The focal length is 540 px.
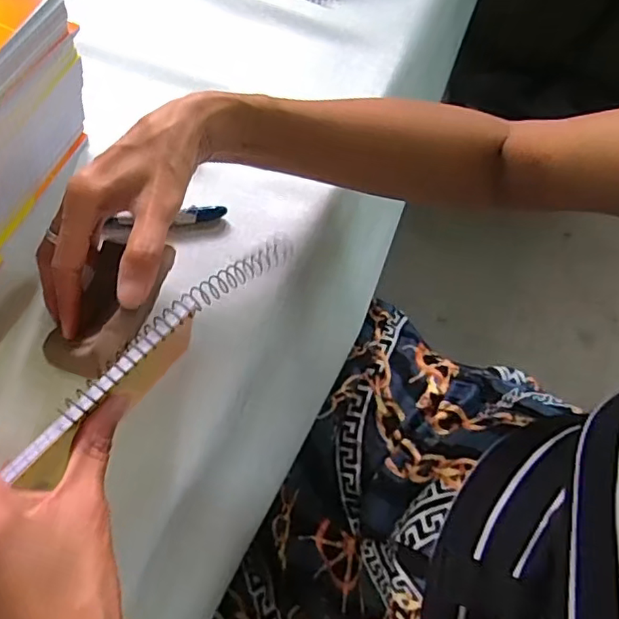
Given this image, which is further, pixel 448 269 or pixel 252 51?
pixel 448 269

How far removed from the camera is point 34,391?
12.77 inches

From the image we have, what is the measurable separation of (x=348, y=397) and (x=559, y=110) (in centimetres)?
166.1

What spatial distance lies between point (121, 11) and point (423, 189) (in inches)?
12.85

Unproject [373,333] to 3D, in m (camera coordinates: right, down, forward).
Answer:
(0.051, 0.015, 0.522)

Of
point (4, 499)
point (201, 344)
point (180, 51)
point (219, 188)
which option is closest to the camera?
point (4, 499)

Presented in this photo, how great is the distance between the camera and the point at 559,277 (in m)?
1.502

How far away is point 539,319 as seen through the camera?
5.007 ft

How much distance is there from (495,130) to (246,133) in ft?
0.545

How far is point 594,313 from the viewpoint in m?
1.521

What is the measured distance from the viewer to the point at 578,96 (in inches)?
69.02

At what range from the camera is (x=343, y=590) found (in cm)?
47.9

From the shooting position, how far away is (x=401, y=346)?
0.536 metres

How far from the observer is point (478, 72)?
65.00 inches

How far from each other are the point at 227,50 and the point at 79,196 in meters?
0.273

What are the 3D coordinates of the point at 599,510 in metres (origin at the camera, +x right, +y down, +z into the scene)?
(0.123, 0.083, 0.301)

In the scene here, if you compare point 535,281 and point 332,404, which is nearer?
point 332,404

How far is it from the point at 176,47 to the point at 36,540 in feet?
1.348

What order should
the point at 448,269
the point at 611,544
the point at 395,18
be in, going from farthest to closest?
the point at 448,269
the point at 395,18
the point at 611,544

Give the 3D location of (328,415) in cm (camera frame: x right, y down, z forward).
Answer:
(0.9, 8.1, 48.8)

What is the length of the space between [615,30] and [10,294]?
1.714 meters

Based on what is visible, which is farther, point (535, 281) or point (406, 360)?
point (535, 281)

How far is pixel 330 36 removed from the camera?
1.597ft
